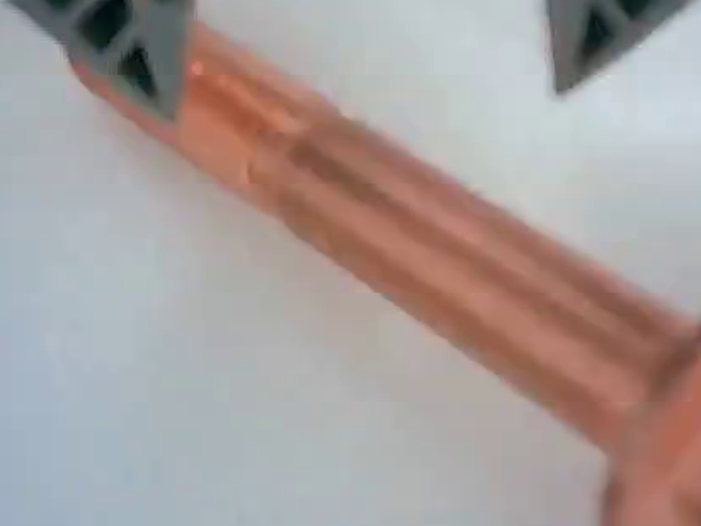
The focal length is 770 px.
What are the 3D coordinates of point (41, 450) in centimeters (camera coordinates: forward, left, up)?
(13.6, 5.6, -3.4)

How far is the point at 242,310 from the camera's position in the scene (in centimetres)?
13.2

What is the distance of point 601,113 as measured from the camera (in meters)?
0.13

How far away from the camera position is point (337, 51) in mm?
116

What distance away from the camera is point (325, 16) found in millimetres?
113

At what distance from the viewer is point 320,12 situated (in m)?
0.11

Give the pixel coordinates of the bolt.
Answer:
(453, 280)

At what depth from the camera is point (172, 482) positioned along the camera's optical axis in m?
0.14

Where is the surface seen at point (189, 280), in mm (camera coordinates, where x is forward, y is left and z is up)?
(127, 27, -3)

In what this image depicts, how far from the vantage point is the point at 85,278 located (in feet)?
0.40

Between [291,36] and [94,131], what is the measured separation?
33 mm

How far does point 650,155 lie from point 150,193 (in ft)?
0.27

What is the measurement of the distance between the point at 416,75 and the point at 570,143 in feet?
0.10

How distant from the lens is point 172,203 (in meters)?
0.12
